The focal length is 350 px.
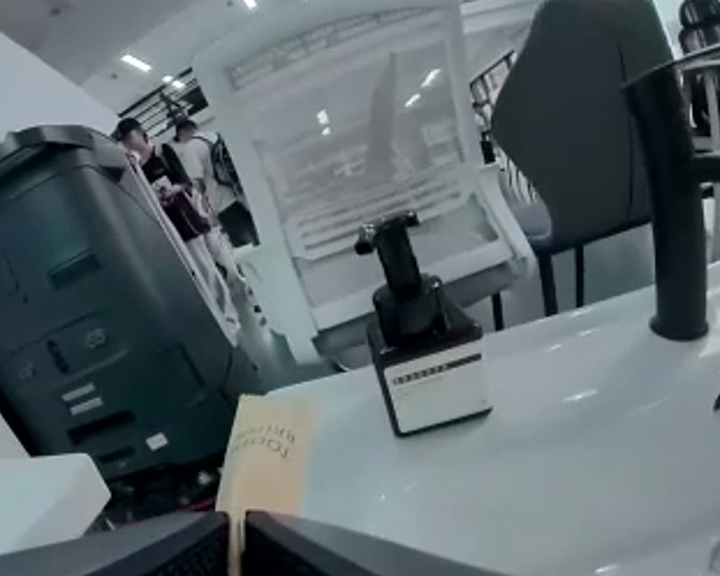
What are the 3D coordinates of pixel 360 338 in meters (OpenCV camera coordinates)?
(0.002, 0.084, 0.589)

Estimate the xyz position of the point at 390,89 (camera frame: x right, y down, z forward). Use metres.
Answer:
(0.061, -0.315, 0.550)

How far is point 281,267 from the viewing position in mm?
596

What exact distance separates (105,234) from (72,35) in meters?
6.200

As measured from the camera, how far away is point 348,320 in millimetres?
580

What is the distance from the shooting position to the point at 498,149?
64.1 cm

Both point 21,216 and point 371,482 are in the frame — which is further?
point 21,216

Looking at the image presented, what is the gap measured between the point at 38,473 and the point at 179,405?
0.481m

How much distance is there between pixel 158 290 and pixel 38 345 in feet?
1.051

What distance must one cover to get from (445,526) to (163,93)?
6.698 m

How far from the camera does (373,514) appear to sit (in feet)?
0.603

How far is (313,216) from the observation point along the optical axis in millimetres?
603

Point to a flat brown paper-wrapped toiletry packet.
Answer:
(262, 447)

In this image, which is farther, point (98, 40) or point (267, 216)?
point (98, 40)

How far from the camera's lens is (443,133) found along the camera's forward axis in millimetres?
628

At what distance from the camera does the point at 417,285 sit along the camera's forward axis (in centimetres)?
22.9

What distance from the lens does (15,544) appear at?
13.5 centimetres

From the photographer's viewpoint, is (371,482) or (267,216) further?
(267,216)
